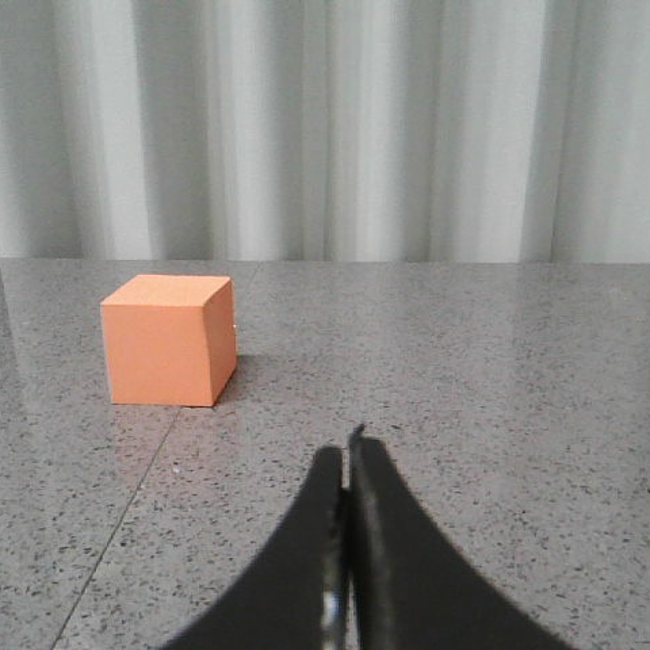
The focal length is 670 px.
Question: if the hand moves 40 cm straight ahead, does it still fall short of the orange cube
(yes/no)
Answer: no

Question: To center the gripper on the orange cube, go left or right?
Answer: My answer: left.

